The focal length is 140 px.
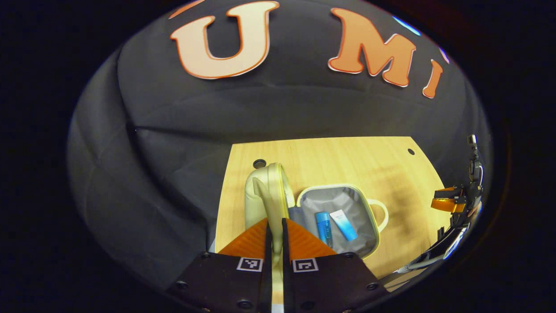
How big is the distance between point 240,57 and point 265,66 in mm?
77

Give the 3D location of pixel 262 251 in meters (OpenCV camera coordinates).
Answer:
(-0.011, 0.077, 0.080)

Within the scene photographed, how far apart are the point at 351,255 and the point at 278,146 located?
0.606 m

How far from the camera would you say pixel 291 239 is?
3.87 inches

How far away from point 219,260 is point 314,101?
0.469 meters

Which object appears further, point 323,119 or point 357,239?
point 323,119

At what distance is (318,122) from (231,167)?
0.407m

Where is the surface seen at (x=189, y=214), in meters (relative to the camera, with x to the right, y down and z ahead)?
(-0.576, 0.423, 0.719)

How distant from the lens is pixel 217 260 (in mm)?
59

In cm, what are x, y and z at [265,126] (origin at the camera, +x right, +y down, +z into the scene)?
(-4.7, -13.1, 53.5)

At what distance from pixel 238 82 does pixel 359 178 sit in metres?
0.544

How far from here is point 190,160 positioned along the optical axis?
62.1 centimetres

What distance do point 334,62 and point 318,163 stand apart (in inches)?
16.85

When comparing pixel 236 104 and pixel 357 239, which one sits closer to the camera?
pixel 357 239

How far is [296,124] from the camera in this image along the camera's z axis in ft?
1.683

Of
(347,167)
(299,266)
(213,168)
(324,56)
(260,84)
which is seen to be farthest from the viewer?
(213,168)

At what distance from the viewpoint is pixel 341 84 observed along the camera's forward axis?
0.336m

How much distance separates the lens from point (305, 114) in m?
0.467

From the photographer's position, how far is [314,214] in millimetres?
398

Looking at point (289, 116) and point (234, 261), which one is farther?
point (289, 116)

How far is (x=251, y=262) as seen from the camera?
6.3cm

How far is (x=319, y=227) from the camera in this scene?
14.22 inches

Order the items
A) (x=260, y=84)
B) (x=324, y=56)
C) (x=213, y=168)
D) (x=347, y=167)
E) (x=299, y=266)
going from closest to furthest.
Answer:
(x=299, y=266) < (x=324, y=56) < (x=260, y=84) < (x=347, y=167) < (x=213, y=168)
